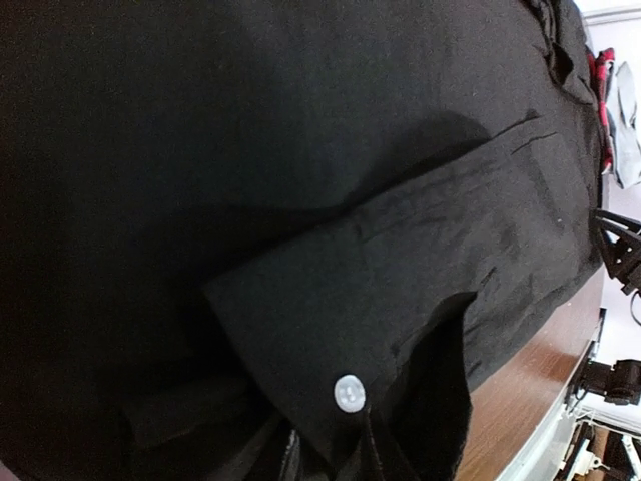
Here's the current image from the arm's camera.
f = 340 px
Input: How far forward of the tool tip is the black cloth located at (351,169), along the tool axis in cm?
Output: Approximately 6.5 cm.
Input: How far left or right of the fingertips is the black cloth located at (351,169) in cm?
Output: My estimate is 0.7 cm to the right.
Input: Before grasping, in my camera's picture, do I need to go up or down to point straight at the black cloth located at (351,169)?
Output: Direction: up.
